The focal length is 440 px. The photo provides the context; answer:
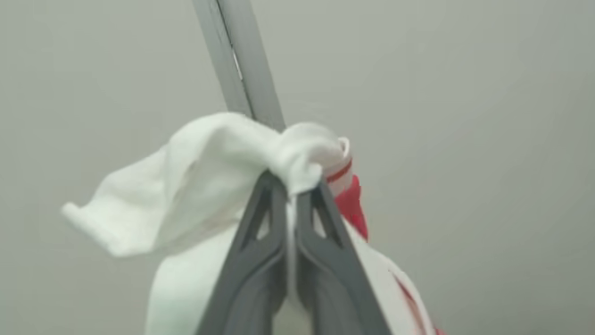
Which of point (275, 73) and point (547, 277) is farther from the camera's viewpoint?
point (547, 277)

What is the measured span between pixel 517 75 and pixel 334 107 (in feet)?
1.072

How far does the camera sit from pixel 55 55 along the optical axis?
44.4 centimetres

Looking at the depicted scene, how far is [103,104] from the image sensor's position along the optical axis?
18.52 inches

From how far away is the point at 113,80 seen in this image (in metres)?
0.470

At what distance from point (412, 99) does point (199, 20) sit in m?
0.307

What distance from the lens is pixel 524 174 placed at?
2.380ft

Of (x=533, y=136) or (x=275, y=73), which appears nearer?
(x=275, y=73)

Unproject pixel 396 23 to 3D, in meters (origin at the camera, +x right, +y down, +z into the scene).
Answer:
(0.134, -0.195, 0.580)

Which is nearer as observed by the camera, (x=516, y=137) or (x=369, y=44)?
(x=369, y=44)

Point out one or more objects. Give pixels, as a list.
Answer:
- garment [195, 186]

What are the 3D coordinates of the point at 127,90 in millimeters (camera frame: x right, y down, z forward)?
(-187, -85, 477)

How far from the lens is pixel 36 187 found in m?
0.466

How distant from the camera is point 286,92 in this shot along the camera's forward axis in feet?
1.768

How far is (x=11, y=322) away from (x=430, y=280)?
0.579 metres

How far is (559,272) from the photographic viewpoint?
82.7 centimetres

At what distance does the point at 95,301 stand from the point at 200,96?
0.868 feet

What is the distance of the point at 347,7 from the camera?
54.9 centimetres
